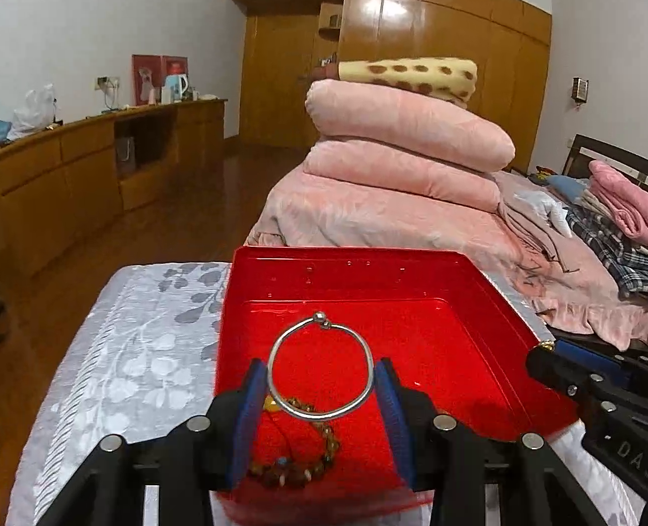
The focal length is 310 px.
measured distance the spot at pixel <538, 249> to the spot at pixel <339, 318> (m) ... 0.717
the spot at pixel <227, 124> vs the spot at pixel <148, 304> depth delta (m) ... 3.045
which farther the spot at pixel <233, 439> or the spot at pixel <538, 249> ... spot at pixel <538, 249>
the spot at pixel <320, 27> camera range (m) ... 2.639
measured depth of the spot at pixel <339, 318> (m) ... 0.309
